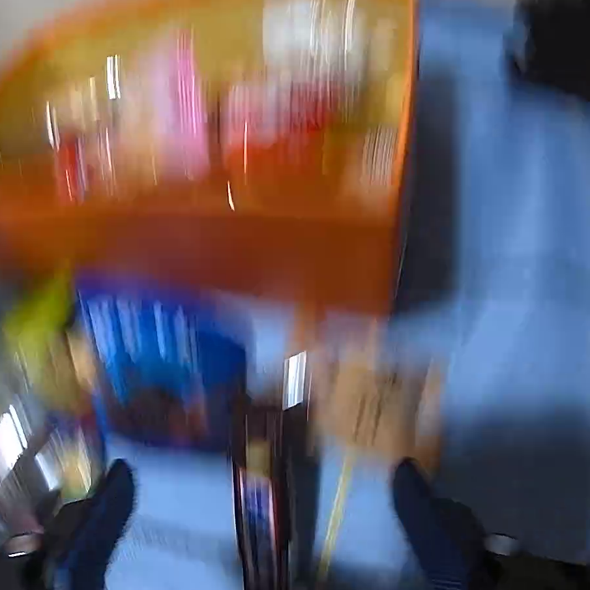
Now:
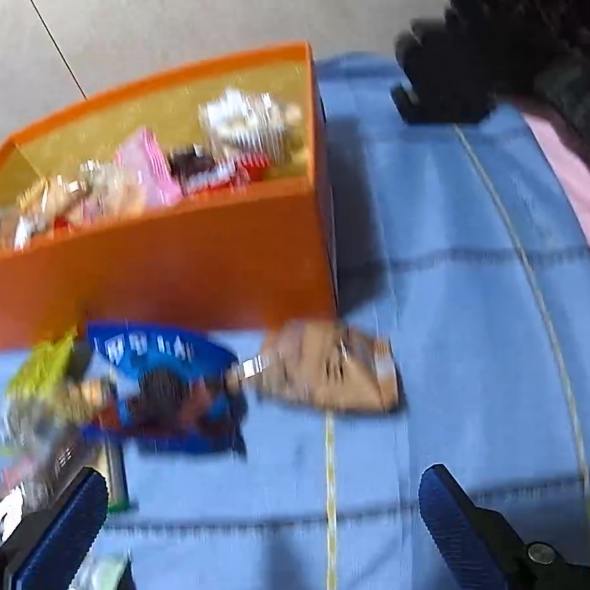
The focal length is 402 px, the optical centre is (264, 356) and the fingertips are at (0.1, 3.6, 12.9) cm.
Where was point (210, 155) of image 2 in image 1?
[259, 85]
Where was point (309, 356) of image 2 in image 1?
[343, 388]
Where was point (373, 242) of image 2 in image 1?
[451, 232]
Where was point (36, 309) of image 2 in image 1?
[29, 248]
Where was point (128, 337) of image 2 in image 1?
[120, 317]
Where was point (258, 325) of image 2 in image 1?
[287, 298]
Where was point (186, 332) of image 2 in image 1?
[194, 306]
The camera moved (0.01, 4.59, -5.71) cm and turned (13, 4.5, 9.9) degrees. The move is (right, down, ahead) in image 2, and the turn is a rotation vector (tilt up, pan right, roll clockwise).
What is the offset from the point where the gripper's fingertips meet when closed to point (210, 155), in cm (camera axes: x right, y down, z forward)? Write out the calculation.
Same point in image 1: (259, 85)
Lens distortion: too large to triangulate
Depth ≈ 26.6 cm
Right of the camera ≈ -4.0 cm
Down from the camera ≈ -14.7 cm
Offset = (right, down, depth) - fingertips = (-4.0, -14.7, 26.6) - (0.1, 3.6, 12.9) = (-4.1, -18.3, 13.7) cm
Between the fingers? no
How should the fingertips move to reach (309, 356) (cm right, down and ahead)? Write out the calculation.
Same point in image 1: (343, 388)
Lens distortion: small
Without the rotation = (343, 388) rotated by (-13, -4.5, -9.9) degrees = (326, 470)
Parallax in y = 470 - 356 = 114 px
Pixels from centre = 470 - 356 = 114 px
Depth = (focal length · move down - pixels from centre · move ahead) / parallax = (402 · 4.59 - 114 · (-5.71)) / 114 = (1845.18 - (-650.94)) / 114 = 2496.12 / 114 = 21.9 cm
Right of the camera = (x - centre x) · depth / focal length = (309 - 264) · 21.9 / 402 = 2.5 cm
Down from the camera = (y - centre y) · depth / focal length = (356 - 356) · 21.9 / 402 = 0.0 cm
Offset = (right, down, depth) - fingertips = (2.5, 0.0, 21.9) - (0.1, 3.6, 12.9) = (2.4, -3.6, 9.0) cm
Between the fingers? no
